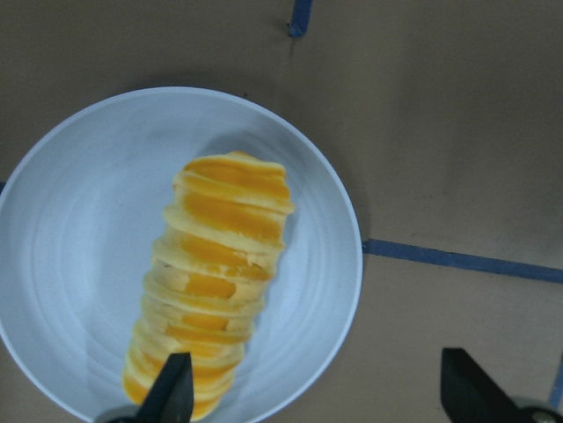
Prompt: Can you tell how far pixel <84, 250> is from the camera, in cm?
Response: 23.4 cm

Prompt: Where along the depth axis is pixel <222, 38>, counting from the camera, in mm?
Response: 229 mm

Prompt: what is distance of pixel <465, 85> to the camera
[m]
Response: 0.252 m

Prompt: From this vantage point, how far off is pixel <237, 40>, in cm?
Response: 23.0 cm

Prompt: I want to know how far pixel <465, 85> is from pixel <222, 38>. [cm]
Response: 15.0 cm

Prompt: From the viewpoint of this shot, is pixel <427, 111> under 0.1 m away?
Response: nope

